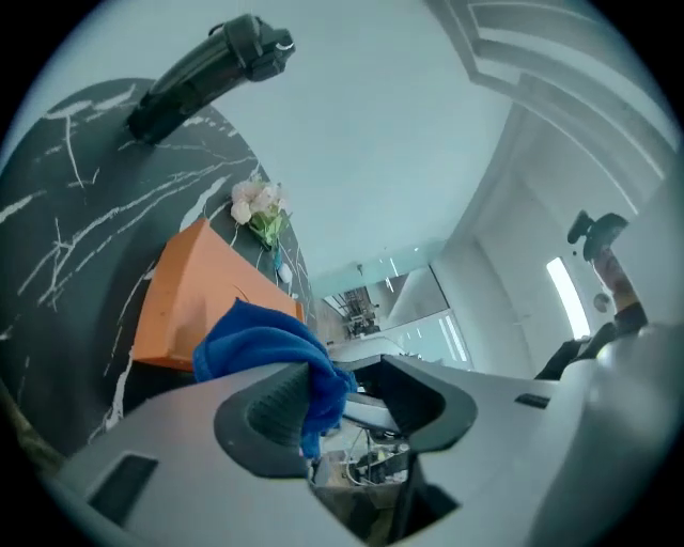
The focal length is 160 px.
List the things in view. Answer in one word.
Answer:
Various
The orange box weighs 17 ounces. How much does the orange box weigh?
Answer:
17 ounces
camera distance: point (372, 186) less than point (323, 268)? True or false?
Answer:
True.
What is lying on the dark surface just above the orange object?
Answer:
A bunch of pale flowers
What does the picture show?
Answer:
A wrist-camera view of a gripper holding a blue cloth beside a dark marbled table with an orange box and pale flowers on it.
